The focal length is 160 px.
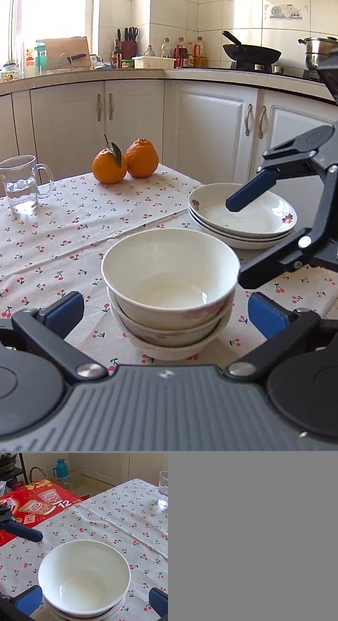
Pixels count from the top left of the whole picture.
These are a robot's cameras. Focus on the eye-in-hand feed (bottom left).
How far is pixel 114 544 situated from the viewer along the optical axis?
0.356 m

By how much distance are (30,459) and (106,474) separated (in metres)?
0.829

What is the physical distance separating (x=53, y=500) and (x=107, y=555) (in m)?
0.403

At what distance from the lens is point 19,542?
0.385m

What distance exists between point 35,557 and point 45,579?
162mm

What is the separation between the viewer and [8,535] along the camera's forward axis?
447mm

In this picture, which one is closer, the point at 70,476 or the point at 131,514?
the point at 131,514

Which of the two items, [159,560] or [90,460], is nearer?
[159,560]

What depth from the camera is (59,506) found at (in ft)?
1.754

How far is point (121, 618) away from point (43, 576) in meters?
0.141

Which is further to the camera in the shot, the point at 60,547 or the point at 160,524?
the point at 160,524

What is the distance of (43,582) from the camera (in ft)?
0.607

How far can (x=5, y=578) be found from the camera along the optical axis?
11.95 inches

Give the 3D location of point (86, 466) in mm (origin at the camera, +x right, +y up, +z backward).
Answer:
(21, 792, -1754)

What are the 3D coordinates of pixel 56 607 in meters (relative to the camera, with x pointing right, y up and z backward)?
(-0.030, -0.073, -0.161)

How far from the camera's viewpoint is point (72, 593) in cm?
21.5

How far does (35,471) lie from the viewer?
163.9 centimetres

